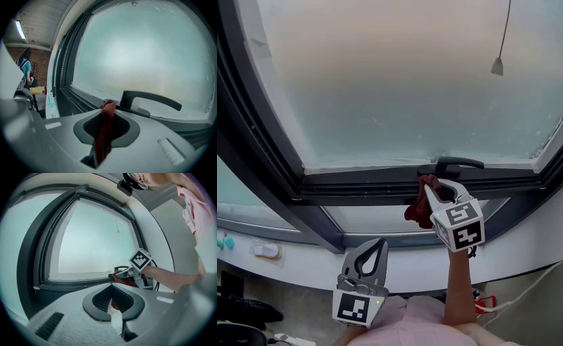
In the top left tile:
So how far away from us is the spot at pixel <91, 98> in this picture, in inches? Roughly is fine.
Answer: 7 inches
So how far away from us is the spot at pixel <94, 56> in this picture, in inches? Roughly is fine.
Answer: 8 inches
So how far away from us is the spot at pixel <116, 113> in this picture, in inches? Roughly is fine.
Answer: 3 inches
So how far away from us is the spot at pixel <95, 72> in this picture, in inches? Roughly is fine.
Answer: 8 inches
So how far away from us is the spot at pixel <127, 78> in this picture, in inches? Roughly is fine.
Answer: 6 inches
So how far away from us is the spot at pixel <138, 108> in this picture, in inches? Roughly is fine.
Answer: 4 inches
